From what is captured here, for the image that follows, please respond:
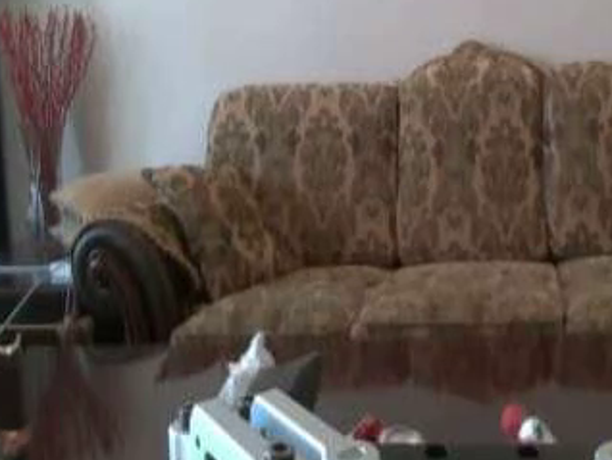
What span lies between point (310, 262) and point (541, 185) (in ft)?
2.751

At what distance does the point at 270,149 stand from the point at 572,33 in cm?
120.1

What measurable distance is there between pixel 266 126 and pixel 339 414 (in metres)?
1.552

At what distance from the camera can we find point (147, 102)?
2879 millimetres

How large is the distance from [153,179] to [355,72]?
0.900 meters

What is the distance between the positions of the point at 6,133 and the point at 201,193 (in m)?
1.522

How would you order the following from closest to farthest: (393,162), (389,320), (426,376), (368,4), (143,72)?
1. (426,376)
2. (389,320)
3. (393,162)
4. (368,4)
5. (143,72)

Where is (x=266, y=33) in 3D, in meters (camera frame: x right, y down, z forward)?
(-0.153, -0.620, 2.664)

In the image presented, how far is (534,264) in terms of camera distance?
1925 mm

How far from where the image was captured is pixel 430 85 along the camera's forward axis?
221.2 cm

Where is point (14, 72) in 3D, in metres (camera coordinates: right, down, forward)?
(-1.173, -0.498, 2.832)

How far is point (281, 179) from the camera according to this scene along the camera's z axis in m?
2.342

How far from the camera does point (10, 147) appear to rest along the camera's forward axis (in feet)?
10.362

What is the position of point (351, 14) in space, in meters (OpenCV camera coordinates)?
(0.190, -0.663, 2.534)

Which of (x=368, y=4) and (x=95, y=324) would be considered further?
(x=368, y=4)

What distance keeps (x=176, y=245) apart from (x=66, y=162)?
1284 millimetres

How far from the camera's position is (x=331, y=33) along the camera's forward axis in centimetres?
256.9

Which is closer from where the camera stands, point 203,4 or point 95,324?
point 95,324

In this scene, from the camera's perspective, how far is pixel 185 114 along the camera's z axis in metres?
2.821

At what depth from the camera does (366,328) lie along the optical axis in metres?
1.618

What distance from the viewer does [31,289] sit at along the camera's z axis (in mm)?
2131

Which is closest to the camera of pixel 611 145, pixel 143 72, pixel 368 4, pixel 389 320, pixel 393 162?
pixel 389 320

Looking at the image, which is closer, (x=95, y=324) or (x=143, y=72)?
(x=95, y=324)
